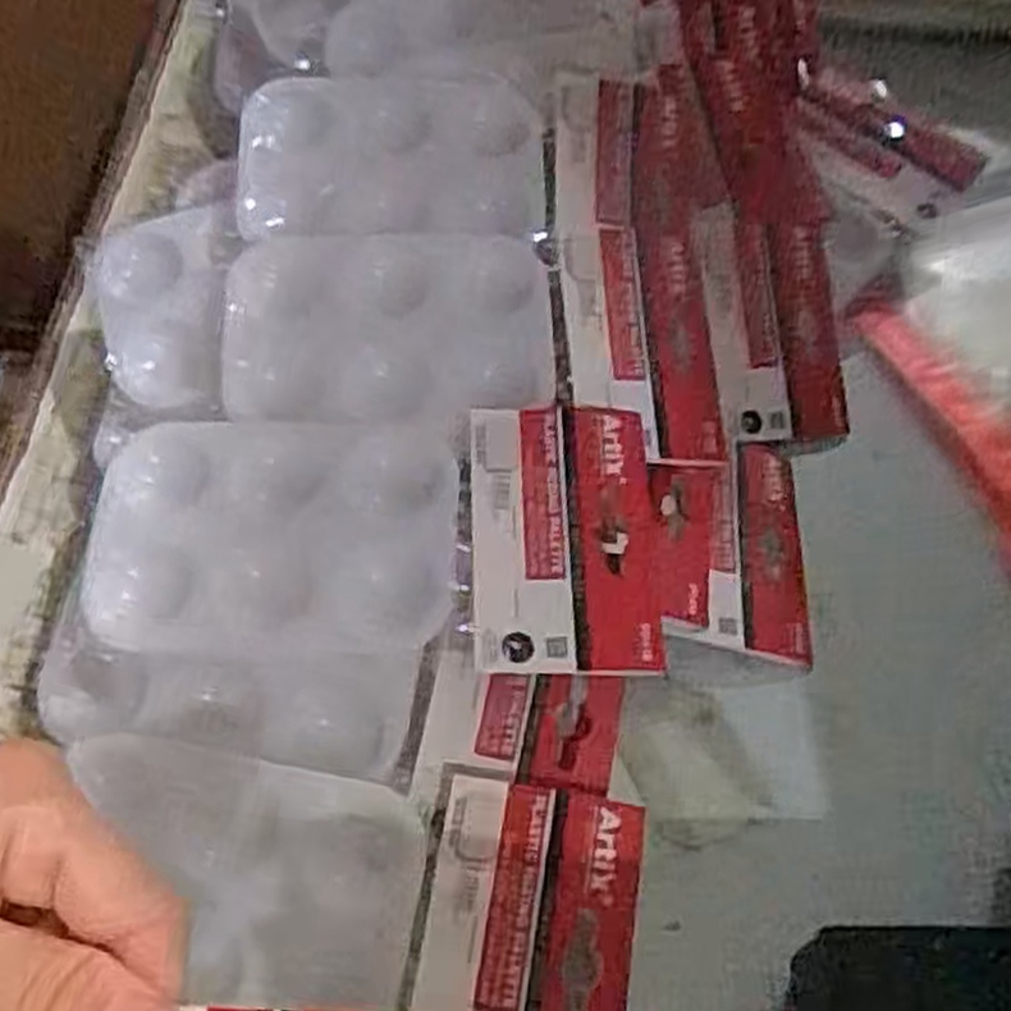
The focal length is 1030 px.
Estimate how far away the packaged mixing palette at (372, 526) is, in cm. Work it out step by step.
Opposite edges: (91, 541), (654, 541)
Actual size ≈ 19.7 cm
Size in the image = 654 - 91 = 563 px
Distance from the camera = focal length × actual size / size in the image = 1030 × 19.7 / 563 = 36.0 cm
